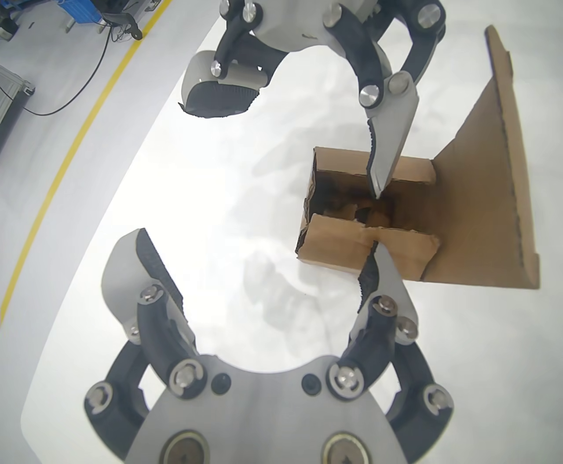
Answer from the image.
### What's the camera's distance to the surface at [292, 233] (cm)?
23.3cm

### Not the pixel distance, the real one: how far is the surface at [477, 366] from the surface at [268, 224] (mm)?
240mm

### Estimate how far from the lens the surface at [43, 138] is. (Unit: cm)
155.2cm

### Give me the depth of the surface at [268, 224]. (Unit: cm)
24.1cm

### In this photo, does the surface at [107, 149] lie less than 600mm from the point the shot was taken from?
No

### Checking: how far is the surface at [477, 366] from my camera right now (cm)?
17.2cm

